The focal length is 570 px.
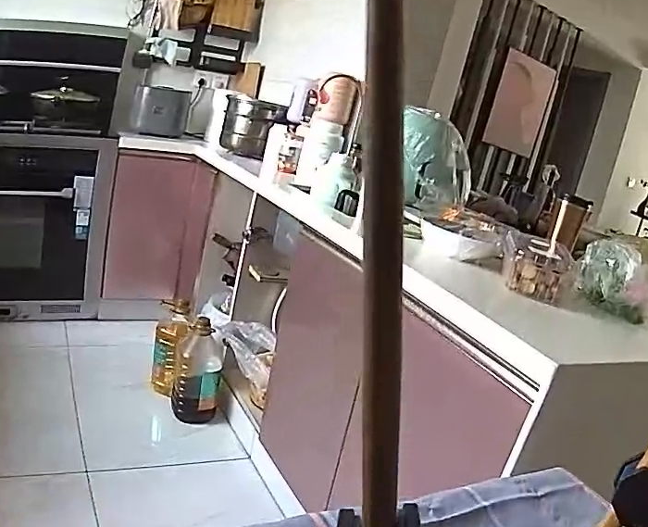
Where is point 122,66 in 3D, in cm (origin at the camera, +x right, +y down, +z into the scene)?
(-94.1, -95.5, 245.9)

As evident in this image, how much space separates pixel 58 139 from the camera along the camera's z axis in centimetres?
206.9

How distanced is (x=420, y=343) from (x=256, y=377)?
0.812 m

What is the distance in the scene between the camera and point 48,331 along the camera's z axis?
219.4cm

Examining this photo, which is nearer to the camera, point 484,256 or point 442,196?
point 484,256

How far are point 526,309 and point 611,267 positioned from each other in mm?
301

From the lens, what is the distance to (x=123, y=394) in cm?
189.2

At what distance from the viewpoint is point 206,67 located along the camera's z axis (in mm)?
2737

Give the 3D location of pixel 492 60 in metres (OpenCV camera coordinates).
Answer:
(1.077, -1.393, 3.532)

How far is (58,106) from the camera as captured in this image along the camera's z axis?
7.076 feet

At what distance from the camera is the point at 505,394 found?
773 millimetres

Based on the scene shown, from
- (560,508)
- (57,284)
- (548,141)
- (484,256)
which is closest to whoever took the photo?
(560,508)

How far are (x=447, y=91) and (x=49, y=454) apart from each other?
2.985 m

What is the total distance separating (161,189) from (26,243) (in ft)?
2.002

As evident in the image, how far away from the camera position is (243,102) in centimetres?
210.1

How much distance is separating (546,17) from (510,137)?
977 mm

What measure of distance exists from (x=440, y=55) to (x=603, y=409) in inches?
57.53

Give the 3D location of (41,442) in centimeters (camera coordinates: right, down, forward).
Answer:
(-87.8, 50.1, 152.9)

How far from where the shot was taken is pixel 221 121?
90.22 inches

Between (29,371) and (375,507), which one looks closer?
(375,507)

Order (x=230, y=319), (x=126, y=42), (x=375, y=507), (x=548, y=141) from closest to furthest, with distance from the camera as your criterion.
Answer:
(x=375, y=507) → (x=230, y=319) → (x=126, y=42) → (x=548, y=141)

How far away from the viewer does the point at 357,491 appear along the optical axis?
112.7cm

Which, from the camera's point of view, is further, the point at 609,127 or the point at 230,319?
the point at 609,127
